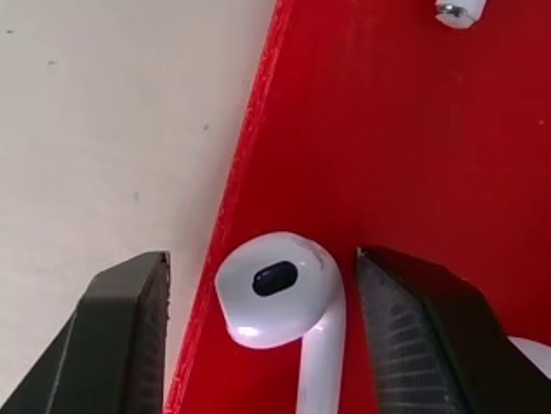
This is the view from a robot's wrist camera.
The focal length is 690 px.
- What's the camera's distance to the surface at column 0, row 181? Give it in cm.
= 10.5
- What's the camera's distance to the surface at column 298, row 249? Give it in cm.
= 9.7
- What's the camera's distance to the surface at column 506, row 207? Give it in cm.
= 10.5
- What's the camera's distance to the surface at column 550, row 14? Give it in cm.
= 10.3
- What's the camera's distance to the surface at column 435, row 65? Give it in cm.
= 10.4
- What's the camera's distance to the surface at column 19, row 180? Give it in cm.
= 10.5
